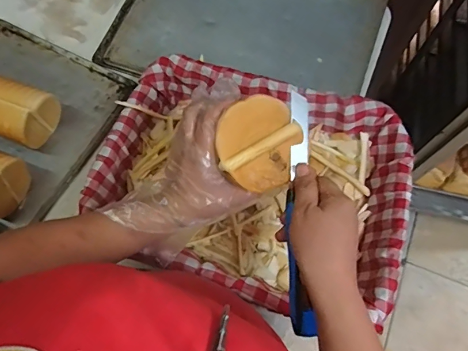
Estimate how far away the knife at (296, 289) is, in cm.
39.0
